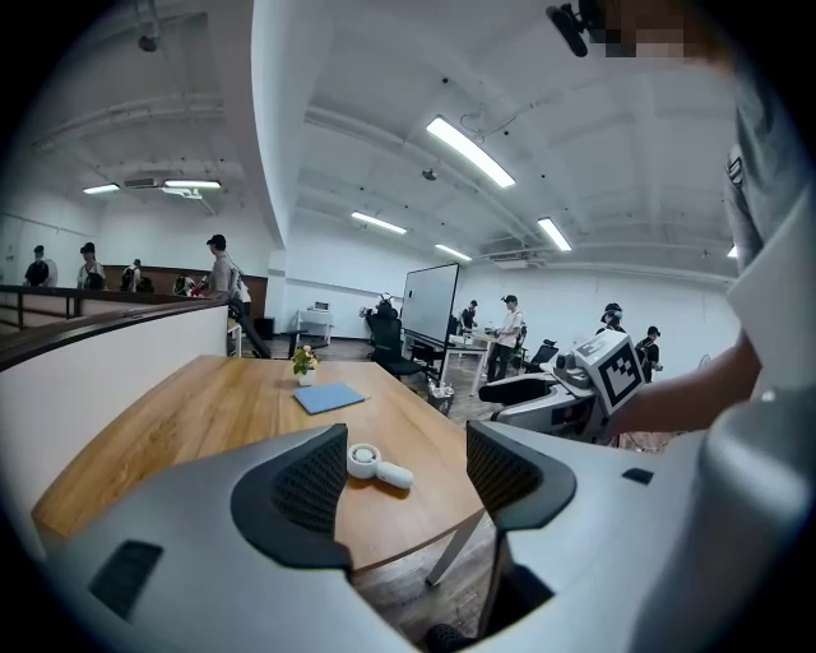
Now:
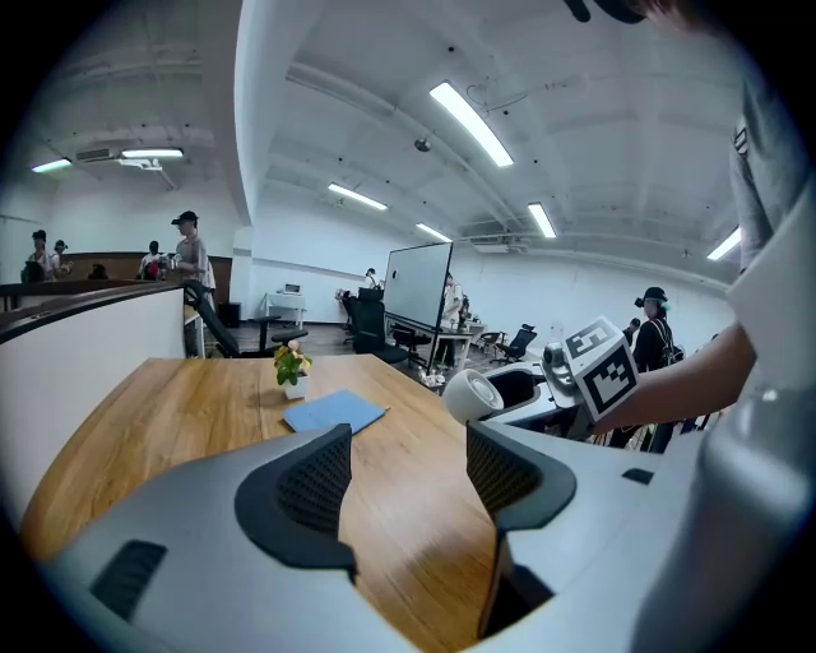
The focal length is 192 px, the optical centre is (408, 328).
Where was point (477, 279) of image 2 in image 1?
[499, 296]
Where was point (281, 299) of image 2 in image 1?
[311, 315]
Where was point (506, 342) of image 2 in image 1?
[528, 358]
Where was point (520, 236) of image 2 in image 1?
[537, 251]
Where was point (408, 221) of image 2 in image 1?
[428, 242]
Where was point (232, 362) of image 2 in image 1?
[261, 362]
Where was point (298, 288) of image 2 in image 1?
[327, 306]
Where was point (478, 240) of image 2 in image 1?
[497, 257]
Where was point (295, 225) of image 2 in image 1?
[324, 248]
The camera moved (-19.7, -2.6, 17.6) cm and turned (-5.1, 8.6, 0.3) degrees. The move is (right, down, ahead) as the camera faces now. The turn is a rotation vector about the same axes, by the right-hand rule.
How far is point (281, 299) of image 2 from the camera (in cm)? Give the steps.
Match in image 1: (311, 315)
Lens distortion: too large to triangulate
Depth by eye ≈ 371.9 cm
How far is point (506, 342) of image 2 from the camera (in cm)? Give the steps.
Match in image 1: (528, 358)
Lens distortion: too large to triangulate
Depth by eye ≈ 454.0 cm
